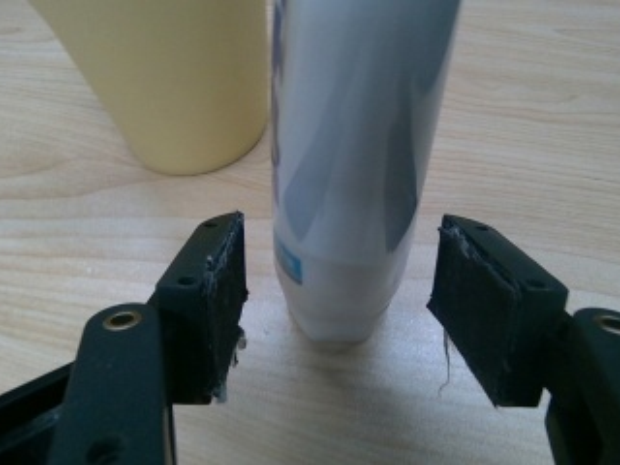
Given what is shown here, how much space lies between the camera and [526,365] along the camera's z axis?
74 millimetres

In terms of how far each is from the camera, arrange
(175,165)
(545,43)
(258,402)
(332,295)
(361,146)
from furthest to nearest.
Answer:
1. (545,43)
2. (175,165)
3. (258,402)
4. (332,295)
5. (361,146)

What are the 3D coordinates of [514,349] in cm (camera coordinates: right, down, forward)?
(3.5, 2.0, 7.3)

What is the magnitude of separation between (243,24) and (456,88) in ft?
0.402

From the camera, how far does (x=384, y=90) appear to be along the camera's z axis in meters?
0.078

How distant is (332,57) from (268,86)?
0.117 m

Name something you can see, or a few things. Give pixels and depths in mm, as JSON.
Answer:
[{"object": "yellow mug", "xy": [163, 82], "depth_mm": 143}]

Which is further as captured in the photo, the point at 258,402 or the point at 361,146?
the point at 258,402

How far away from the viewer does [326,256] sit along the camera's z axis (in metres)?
0.102

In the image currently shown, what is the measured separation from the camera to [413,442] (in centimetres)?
12.7

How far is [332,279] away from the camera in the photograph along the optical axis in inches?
4.23

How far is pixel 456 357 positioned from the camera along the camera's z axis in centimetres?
14.0

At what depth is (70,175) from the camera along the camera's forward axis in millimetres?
192

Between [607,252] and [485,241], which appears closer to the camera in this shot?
[485,241]

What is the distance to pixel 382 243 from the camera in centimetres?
10.1

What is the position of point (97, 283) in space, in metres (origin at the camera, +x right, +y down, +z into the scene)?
(-0.081, 0.020, 0.160)

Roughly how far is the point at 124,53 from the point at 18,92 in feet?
0.470
